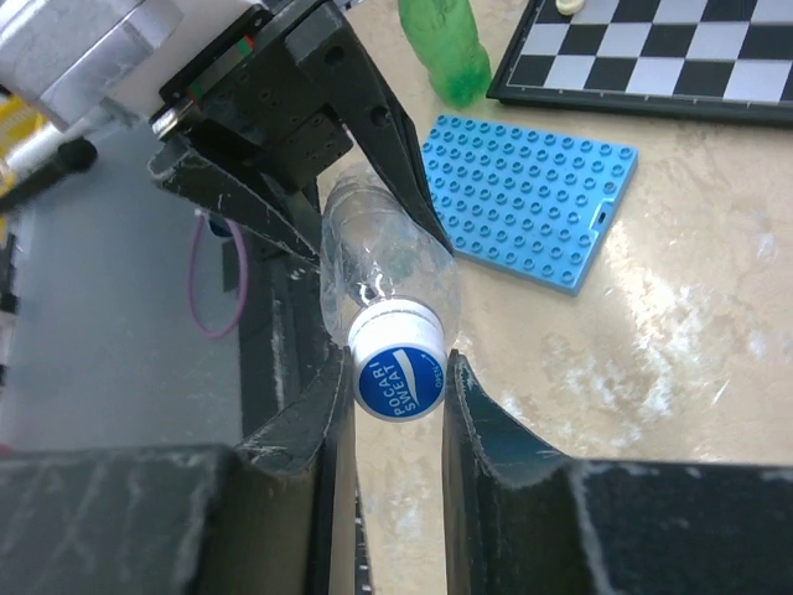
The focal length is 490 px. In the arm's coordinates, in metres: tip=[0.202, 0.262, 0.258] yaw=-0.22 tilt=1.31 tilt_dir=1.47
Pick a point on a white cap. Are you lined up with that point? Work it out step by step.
White cap: pixel (394, 340)
Where the gripper would land, going straight down: (401, 363)
Error right in the image ≈ 0.004 m
Error up in the image ≈ 0.003 m
Image right, in the arm's axes = (cos(yaw), sin(yaw)) = (cos(-0.22), sin(-0.22)) = (0.976, -0.218)
Image up, in the arm's axes = (-sin(yaw), cos(yaw)) = (0.218, 0.976)
Move = error right × image right + error up × image up = 0.004 × (0.976, -0.218) + 0.003 × (0.218, 0.976) = (0.005, 0.002) m
Goal = tip + move = (0.202, 0.262) + (0.005, 0.002) = (0.207, 0.264) m
Distance to move = √(0.005² + 0.002²) = 0.005 m
Lined up (within 0.02 m)? 0.005 < 0.02, so yes
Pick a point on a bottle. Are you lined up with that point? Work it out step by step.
Bottle: pixel (389, 279)
Where the gripper would land, going straight down: (401, 363)
Error right in the image ≈ -0.006 m
Error up in the image ≈ 0.030 m
Image right, in the arm's axes = (cos(yaw), sin(yaw)) = (cos(-0.22), sin(-0.22)) = (0.976, -0.218)
Image up, in the arm's axes = (-sin(yaw), cos(yaw)) = (0.218, 0.976)
Move = error right × image right + error up × image up = -0.006 × (0.976, -0.218) + 0.030 × (0.218, 0.976) = (0.001, 0.031) m
Goal = tip + move = (0.202, 0.262) + (0.001, 0.031) = (0.203, 0.293) m
Distance to move = √(0.001² + 0.031²) = 0.031 m
Lined up (within 0.02 m)? 0.031 ≥ 0.02, so no
